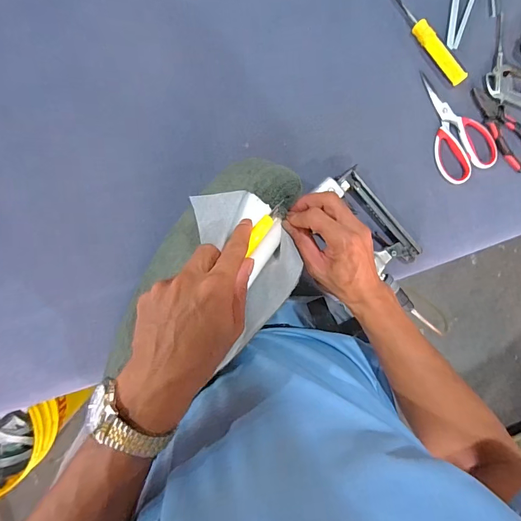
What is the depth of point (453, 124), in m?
0.579
